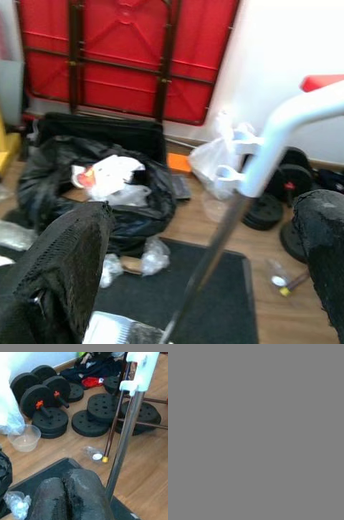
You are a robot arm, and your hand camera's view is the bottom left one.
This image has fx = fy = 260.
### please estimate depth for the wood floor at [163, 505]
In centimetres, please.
115.4

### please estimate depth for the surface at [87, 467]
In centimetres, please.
126.9

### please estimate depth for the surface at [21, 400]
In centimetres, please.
138.8

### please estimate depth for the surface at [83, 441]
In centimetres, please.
141.3

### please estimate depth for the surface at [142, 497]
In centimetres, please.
117.6

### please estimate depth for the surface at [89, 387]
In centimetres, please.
183.2

